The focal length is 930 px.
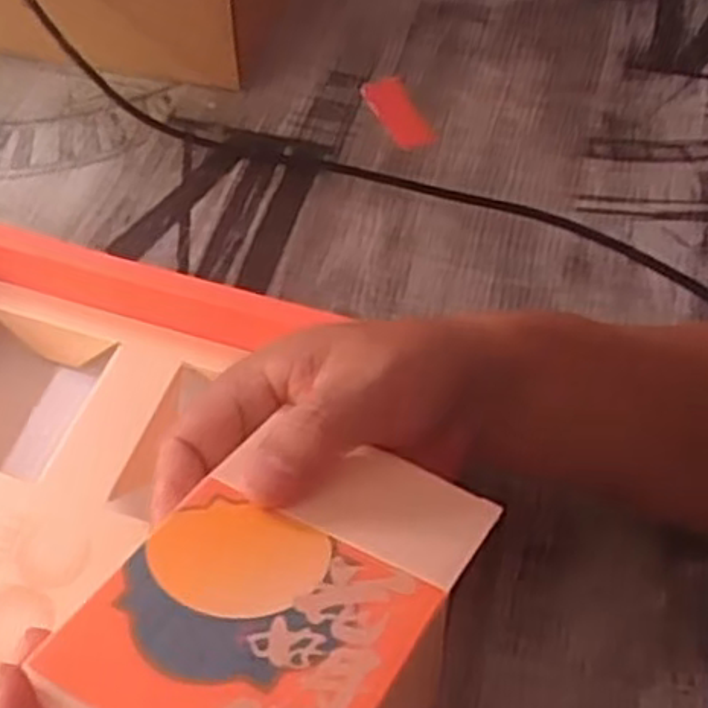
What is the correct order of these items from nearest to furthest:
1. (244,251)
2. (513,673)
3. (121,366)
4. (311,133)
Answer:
(513,673)
(121,366)
(244,251)
(311,133)

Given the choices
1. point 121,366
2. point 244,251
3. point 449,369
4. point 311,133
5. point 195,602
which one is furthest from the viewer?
point 311,133

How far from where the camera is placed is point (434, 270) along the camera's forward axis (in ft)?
1.781

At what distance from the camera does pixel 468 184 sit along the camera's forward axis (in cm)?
57.7

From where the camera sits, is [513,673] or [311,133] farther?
[311,133]

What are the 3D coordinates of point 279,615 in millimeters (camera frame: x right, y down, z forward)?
(-21, 73, 260)

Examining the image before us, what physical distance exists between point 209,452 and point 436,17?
46.5 cm

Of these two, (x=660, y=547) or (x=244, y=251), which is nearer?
(x=660, y=547)

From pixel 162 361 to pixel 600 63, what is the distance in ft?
1.267

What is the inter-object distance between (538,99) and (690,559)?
1.056 feet

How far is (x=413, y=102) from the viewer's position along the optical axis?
62.4cm

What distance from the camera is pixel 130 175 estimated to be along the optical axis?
1.912ft

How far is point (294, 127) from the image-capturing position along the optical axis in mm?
609

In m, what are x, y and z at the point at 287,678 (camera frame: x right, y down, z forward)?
(-0.018, 0.084, 0.243)

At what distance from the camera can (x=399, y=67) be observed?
2.109ft

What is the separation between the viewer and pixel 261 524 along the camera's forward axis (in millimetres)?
289

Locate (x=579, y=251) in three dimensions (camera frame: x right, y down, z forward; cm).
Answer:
(13.0, -6.0, 55.3)

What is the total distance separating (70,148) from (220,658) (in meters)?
0.438

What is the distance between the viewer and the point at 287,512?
0.293 metres

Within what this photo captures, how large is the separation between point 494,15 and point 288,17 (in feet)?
0.493

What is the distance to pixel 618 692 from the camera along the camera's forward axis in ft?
1.357

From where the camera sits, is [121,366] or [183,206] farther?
[183,206]

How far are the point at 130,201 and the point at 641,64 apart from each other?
36.3 centimetres
